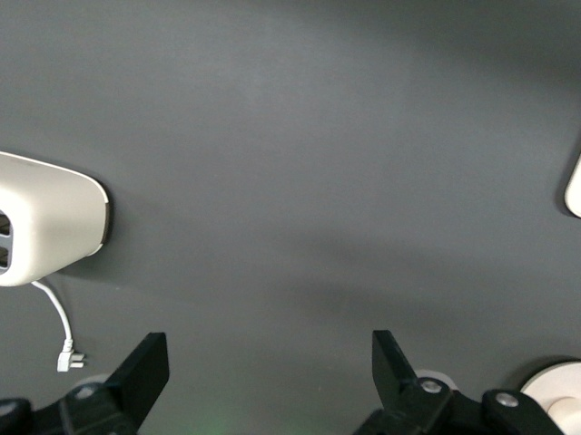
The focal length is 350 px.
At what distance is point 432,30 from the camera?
1.575ft

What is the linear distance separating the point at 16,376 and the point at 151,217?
419mm

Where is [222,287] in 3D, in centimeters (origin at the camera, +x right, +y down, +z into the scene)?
(-11.7, 11.1, 58.7)

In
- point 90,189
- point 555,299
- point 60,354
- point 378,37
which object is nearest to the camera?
point 378,37

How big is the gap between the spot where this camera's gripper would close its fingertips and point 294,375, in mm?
498

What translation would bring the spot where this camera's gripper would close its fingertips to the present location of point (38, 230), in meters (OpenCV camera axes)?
(-0.293, -0.051, 0.251)

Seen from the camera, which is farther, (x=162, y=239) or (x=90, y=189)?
(x=162, y=239)

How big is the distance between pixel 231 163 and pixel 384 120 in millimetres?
236

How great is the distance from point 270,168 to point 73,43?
0.339 meters

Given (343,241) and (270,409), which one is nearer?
(343,241)

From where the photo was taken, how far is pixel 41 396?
656 mm

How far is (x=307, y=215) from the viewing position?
0.550 meters

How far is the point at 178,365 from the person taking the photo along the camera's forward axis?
62.6 cm

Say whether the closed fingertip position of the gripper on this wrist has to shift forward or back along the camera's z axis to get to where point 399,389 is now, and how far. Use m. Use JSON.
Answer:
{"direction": "back", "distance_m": 0.051}

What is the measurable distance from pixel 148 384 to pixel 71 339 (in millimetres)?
606

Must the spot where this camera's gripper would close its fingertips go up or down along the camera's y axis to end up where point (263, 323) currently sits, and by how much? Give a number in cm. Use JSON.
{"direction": "down", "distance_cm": 11.2}

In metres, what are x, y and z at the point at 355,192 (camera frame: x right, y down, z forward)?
(0.095, -0.044, 0.538)

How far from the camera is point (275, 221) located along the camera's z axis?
555 millimetres

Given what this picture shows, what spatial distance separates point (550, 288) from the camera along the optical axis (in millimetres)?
555

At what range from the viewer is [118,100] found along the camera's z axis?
20.70 inches

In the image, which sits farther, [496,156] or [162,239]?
[162,239]

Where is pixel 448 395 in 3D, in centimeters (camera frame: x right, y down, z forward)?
(4.5, 5.1, 10.2)

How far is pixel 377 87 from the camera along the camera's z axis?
50.1 cm

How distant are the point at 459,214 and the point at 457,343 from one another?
0.726 ft

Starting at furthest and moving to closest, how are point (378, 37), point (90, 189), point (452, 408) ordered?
point (90, 189)
point (378, 37)
point (452, 408)

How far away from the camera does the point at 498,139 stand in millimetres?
508

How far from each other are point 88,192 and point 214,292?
24.6cm
